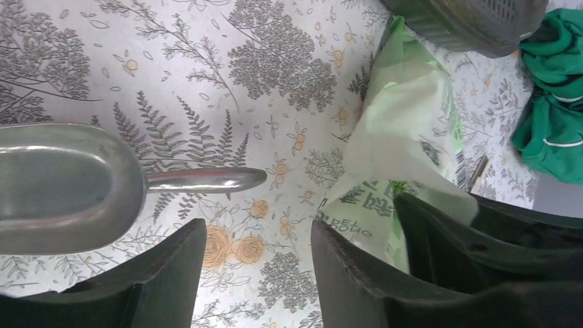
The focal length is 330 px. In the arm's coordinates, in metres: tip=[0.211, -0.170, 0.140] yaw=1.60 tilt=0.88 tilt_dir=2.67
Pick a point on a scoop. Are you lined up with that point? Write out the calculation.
Scoop: pixel (46, 185)
Spot straight below the gripper: (184, 192)
Error right in the picture ≈ -0.090 m
Error up in the picture ≈ 0.010 m
Picture right, in the arm's axes = (cos(yaw), sin(yaw)) = (cos(1.60), sin(1.60)) = (-0.029, 1.000)
Picture up, in the arm's axes = (-sin(yaw), cos(yaw)) = (-1.000, -0.029)
Move = error right · picture right + error up · picture up = -0.090 · (-0.029, 1.000) + 0.010 · (-1.000, -0.029) = (-0.007, -0.090) m
Goal = tip + move = (0.211, -0.170) + (-0.007, -0.090) = (0.204, -0.260) m
Length of the move = √((-0.007)² + (-0.090)²) = 0.090 m
Lined up (within 0.02 m)? 0.090 ≥ 0.02, so no
